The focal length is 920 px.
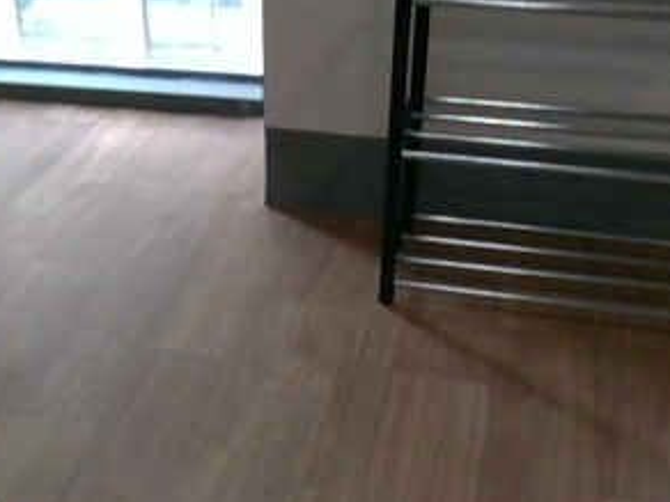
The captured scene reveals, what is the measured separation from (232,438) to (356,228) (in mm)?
476

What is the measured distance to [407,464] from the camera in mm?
842

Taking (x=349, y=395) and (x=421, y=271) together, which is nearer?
(x=349, y=395)

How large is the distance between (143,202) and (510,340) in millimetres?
590

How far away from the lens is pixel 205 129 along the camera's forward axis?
5.251ft

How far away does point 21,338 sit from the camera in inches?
40.01

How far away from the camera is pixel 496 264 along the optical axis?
46.94 inches

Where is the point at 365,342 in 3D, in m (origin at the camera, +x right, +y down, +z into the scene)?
(0.034, 0.104, 1.022)

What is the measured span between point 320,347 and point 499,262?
0.315 m

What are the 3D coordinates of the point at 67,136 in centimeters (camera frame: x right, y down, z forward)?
(-45.5, -19.3, 155.4)

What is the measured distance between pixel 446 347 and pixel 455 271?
18.3 centimetres

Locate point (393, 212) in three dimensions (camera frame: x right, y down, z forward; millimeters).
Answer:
(67, -44, 1075)

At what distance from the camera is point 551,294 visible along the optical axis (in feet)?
3.706

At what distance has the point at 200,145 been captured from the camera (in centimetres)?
152.7

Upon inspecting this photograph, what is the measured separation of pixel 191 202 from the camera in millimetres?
1339

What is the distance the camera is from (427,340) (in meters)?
1.029

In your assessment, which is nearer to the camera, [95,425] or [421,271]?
[95,425]

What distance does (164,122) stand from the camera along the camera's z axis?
1.617 m

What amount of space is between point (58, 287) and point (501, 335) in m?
0.538

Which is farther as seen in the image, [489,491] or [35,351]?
[35,351]

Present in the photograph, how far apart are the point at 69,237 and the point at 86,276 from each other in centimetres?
11.7
